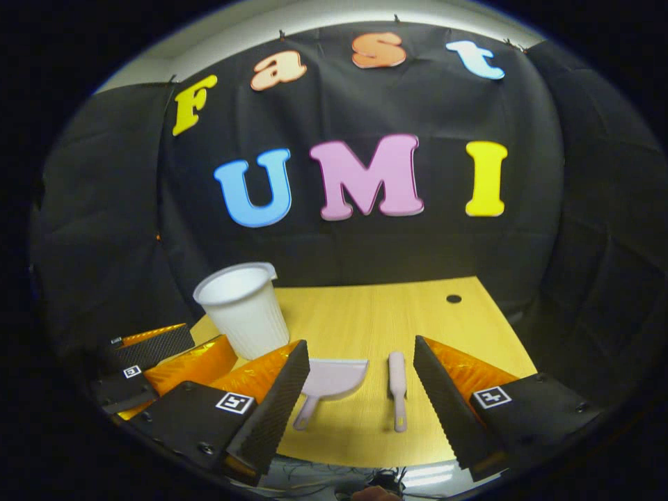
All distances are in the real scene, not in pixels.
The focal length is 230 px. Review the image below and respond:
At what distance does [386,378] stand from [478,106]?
0.665 m

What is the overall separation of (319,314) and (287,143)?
460 millimetres

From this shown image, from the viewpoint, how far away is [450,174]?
16.73 inches

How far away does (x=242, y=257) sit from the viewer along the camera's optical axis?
620 millimetres

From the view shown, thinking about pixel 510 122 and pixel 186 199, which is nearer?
pixel 510 122

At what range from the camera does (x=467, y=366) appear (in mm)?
86

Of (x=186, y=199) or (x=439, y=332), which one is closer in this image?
(x=439, y=332)

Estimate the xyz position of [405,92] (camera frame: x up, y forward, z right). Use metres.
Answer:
(0.403, 0.356, 0.146)

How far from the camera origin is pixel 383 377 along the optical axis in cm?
29.3

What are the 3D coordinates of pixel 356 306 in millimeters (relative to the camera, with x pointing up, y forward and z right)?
(-153, 518, 53)

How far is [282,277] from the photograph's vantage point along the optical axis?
0.625 metres

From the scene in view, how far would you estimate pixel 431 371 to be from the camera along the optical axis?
96mm

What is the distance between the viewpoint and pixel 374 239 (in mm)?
520

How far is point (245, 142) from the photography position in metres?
0.467

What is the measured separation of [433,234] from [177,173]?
2.526 feet

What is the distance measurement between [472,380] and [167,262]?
96.1 cm

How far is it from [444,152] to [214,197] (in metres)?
0.599

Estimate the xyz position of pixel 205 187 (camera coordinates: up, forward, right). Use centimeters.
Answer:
(20.4, 53.9, -37.1)

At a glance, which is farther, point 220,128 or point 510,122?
point 220,128

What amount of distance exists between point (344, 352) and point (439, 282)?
346 mm

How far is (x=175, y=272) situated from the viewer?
27.99 inches
